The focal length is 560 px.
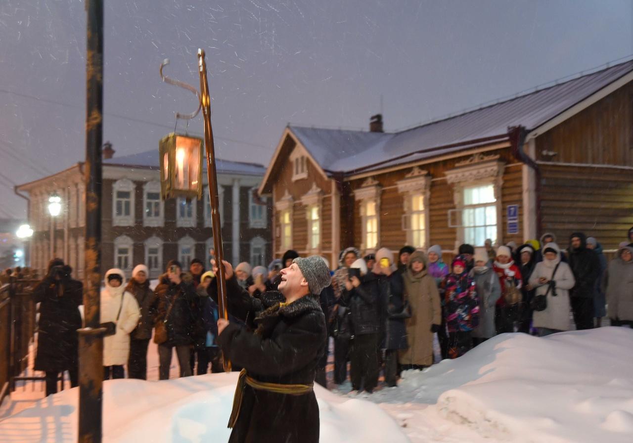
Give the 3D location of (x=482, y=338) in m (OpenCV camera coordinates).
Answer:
(2.54, 1.79, 8.52)

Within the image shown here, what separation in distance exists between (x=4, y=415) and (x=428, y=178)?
1259cm

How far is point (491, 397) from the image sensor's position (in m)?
5.74

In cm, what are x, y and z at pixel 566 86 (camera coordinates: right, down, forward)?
(731, -395, 1633)

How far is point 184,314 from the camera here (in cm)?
748

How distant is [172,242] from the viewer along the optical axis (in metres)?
36.4

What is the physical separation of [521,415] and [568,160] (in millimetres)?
10308

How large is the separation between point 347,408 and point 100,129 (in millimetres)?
3301

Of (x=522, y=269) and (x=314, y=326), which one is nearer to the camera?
(x=314, y=326)

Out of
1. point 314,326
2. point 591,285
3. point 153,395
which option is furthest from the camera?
point 591,285

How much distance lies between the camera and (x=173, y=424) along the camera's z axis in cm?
453

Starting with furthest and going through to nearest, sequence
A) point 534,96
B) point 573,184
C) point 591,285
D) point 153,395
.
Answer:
1. point 534,96
2. point 573,184
3. point 591,285
4. point 153,395

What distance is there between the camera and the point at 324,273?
9.91 ft

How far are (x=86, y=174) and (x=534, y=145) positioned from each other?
11.9 m

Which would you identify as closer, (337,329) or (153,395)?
(153,395)

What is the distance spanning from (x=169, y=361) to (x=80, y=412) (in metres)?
4.01

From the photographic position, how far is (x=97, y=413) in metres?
3.69

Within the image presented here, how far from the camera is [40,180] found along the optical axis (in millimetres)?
39250

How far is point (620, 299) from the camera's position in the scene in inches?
361

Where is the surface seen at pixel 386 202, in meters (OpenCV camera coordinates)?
(2.33, -0.64, 18.64)

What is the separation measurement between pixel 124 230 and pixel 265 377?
34145 mm

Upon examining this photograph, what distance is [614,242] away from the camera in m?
14.7

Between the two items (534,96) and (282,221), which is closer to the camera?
(534,96)
